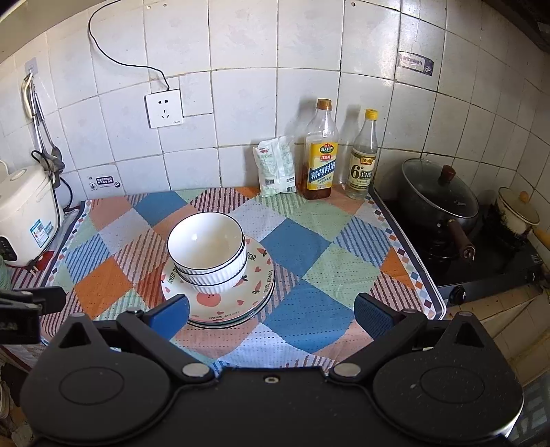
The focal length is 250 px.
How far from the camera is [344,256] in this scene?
21.06 inches

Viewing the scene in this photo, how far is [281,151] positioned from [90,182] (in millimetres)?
590

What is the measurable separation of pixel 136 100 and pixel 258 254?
1.594 ft

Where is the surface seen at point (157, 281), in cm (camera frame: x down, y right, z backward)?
(9.0, -23.3, -47.5)

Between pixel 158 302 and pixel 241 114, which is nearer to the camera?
pixel 158 302

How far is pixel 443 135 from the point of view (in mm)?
638

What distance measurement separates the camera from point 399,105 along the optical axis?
1.889ft

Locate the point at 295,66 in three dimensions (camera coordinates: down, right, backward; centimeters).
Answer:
(-39.9, 5.3, -50.2)

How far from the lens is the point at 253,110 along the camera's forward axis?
1.882 feet

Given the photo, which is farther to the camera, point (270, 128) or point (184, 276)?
point (270, 128)

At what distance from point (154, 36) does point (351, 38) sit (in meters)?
0.459

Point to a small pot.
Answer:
[517,213]

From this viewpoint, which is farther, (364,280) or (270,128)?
(270,128)

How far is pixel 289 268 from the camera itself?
0.508 m

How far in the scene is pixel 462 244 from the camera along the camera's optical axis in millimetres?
390

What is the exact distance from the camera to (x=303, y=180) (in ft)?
2.236

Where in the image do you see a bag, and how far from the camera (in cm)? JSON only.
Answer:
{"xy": [277, 164], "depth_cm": 63.4}

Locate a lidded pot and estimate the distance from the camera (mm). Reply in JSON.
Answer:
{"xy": [440, 195], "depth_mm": 544}

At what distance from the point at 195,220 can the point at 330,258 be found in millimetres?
285

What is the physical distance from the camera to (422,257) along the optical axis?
601mm
